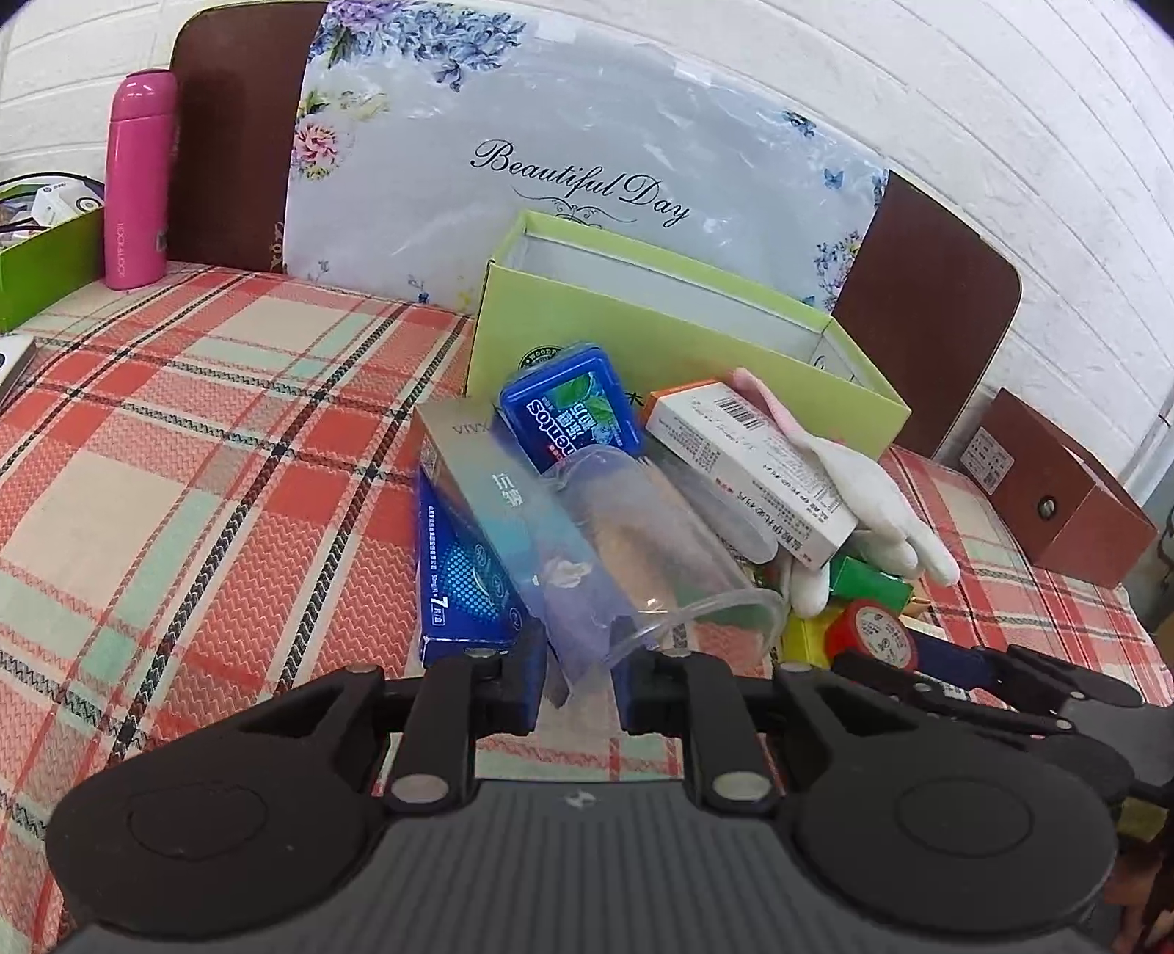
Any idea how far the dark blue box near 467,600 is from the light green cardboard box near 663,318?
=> 7 in
